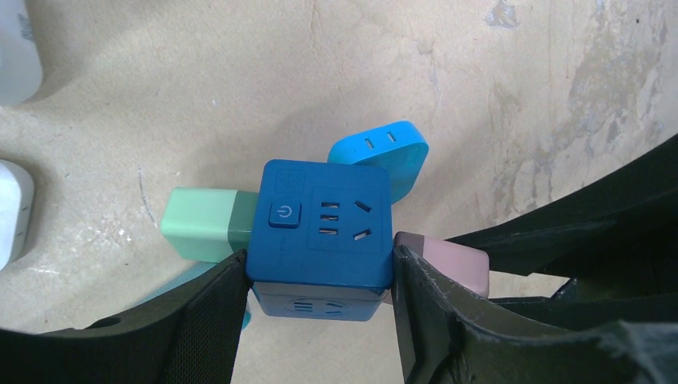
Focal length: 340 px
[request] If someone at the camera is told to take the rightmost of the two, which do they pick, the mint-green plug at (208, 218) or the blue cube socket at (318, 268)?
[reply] the blue cube socket
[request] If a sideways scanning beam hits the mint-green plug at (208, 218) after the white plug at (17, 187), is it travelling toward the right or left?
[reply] right
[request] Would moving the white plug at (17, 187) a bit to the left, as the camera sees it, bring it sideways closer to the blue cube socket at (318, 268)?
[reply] no
